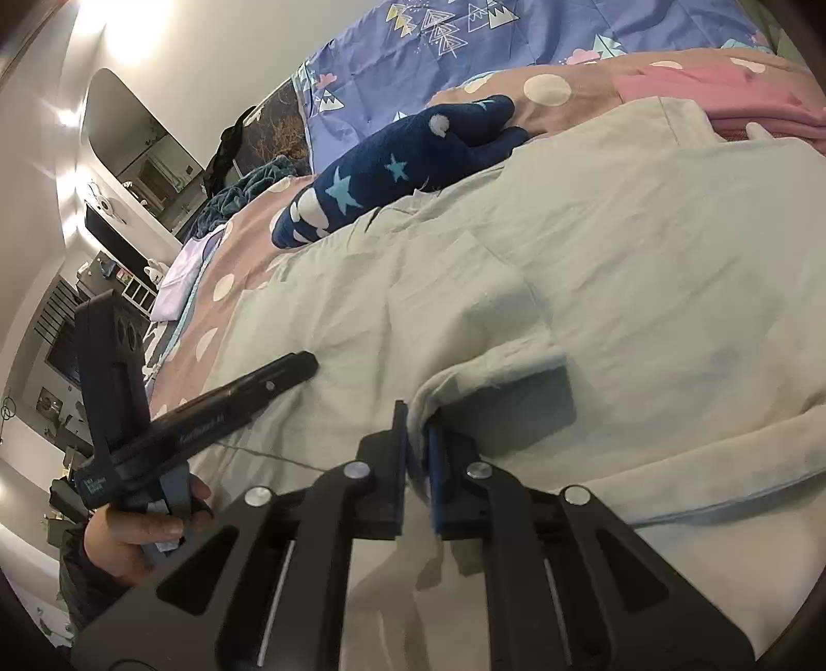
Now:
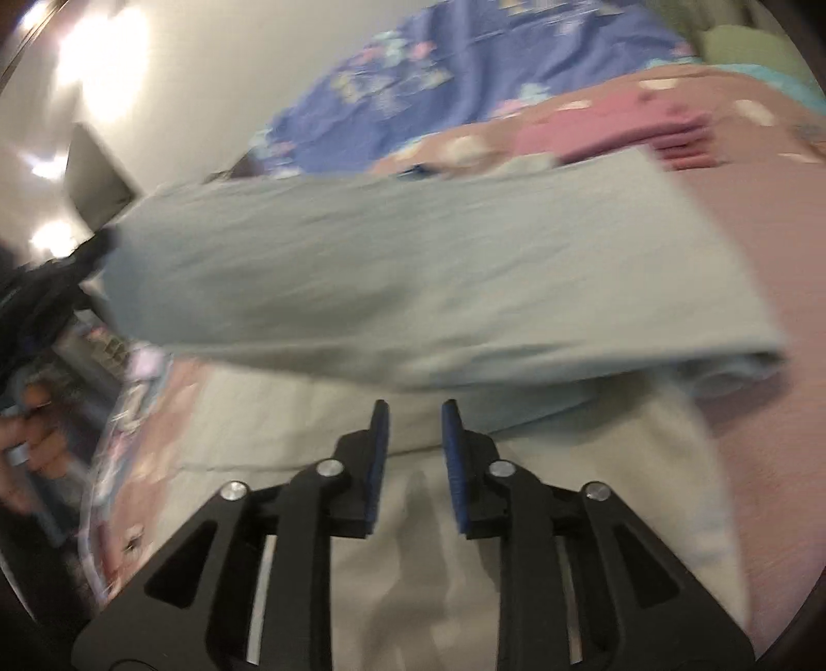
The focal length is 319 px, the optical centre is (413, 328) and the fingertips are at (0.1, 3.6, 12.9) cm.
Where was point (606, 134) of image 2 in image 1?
[725, 103]
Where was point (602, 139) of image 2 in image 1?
[723, 108]
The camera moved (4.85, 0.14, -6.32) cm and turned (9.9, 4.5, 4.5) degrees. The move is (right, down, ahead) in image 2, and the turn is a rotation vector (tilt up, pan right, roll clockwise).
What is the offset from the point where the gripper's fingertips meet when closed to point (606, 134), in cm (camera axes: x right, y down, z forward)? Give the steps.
Same point in image 1: (725, 103)
Lens distortion: too large to triangulate
Estimated depth ≈ 18.0 cm
Right of the camera ≈ 15.2 cm
Down from the camera ≈ -15.3 cm
Offset = (right, down, depth) − fingertips = (15.2, -15.3, 18.0) − (0.1, 3.6, 12.9) = (15.1, -18.9, 5.1) cm
Is that point where the fingertips would close? no
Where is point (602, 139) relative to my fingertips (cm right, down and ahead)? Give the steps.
Same point in image 1: (723, 108)
Lens distortion: too large to triangulate
Estimated depth ≈ 17.8 cm
Right of the camera ≈ 14.4 cm
Down from the camera ≈ -14.4 cm
Offset = (right, down, depth) − fingertips = (14.4, -14.4, 17.8) − (0.1, 3.6, 12.9) = (14.3, -18.0, 4.9) cm
Is that point where the fingertips would close? no
